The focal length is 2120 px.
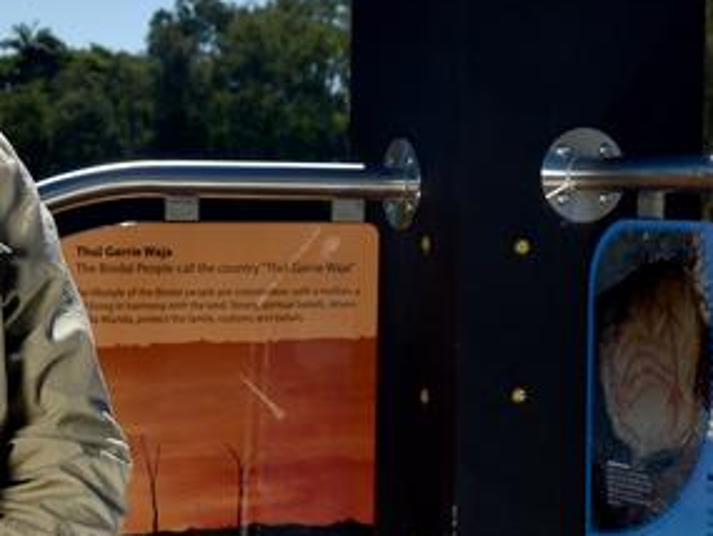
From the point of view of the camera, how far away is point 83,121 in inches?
2410

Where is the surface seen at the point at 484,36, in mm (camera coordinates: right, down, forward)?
(187, -340, 3143)

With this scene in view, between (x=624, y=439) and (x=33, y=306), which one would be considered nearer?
(x=33, y=306)

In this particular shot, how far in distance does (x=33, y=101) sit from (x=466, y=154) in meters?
58.5

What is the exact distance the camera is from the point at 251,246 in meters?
3.20

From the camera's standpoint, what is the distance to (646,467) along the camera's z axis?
123 inches

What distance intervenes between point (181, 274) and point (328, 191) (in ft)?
0.84

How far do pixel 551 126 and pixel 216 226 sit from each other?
523 mm

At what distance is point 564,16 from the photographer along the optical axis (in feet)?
10.5

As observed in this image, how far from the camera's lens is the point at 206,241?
10.4 ft

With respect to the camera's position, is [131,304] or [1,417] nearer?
[1,417]

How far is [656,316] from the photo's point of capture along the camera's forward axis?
311cm

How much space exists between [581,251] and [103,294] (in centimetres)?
73

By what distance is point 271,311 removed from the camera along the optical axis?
3.22 m

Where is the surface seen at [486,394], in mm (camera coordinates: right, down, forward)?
(192, 187, 3158)

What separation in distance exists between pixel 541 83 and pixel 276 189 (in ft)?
1.40

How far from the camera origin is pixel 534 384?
3195 mm

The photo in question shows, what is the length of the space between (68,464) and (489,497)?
3.59 feet

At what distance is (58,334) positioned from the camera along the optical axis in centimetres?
229

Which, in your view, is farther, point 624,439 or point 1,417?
point 624,439

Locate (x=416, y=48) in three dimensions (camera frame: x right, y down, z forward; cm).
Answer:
(9, -33, 323)
